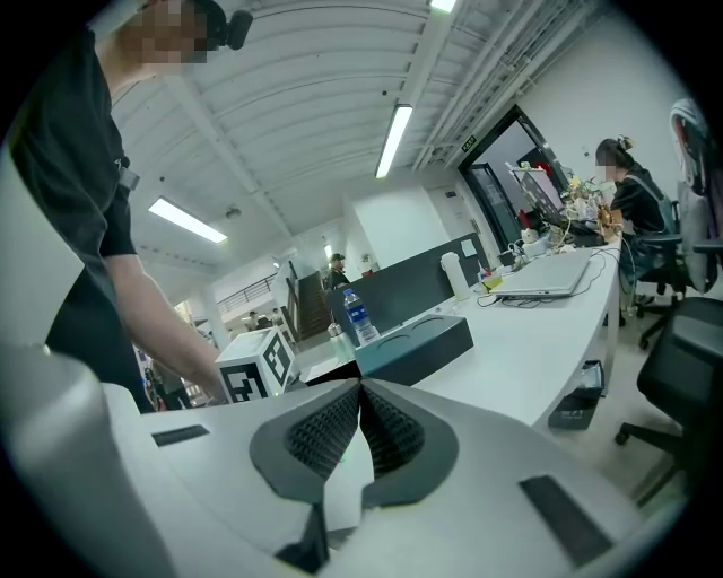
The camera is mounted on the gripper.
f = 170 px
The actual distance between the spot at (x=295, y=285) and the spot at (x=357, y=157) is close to 2.7 metres.
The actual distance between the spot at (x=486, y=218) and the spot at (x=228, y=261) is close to 5.5 metres.
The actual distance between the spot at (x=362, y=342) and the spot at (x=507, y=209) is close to 4.2 metres.
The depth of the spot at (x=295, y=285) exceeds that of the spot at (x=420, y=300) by 2.9 metres.
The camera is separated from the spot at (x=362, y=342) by 0.6 metres.
